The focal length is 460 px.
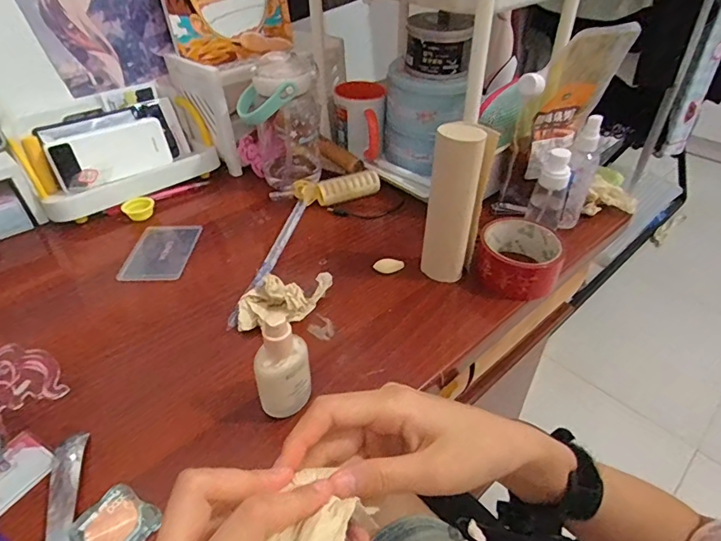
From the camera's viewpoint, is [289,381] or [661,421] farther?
[661,421]

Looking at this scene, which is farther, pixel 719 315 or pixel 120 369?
pixel 719 315

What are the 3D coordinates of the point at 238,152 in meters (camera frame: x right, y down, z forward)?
(-0.176, -0.170, 0.676)

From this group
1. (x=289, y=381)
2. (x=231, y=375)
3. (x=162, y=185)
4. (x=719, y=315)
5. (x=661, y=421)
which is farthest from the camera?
(x=719, y=315)

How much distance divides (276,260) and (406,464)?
1.077ft

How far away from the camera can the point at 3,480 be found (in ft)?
1.13

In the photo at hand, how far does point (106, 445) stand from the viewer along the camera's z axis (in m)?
0.37

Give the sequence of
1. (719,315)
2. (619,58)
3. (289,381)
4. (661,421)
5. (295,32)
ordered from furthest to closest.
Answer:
(719,315)
(661,421)
(295,32)
(619,58)
(289,381)

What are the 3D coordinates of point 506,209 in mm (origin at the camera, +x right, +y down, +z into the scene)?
(194, -81, 610)

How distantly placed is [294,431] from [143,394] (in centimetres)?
22.8

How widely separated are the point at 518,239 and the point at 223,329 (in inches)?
13.44

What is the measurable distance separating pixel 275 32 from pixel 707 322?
155.0cm

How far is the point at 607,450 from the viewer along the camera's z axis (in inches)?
49.00

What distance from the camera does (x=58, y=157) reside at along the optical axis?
606mm

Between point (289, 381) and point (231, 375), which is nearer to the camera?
point (289, 381)

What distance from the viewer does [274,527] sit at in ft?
0.63

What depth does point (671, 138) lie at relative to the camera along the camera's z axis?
44.67 inches

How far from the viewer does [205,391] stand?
1.337 feet

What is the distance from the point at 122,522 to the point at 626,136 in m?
1.73

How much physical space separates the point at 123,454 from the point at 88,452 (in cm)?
2.8

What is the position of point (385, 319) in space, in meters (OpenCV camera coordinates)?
(0.026, 0.049, 0.472)

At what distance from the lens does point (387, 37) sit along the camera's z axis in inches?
36.71

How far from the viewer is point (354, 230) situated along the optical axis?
1.913ft
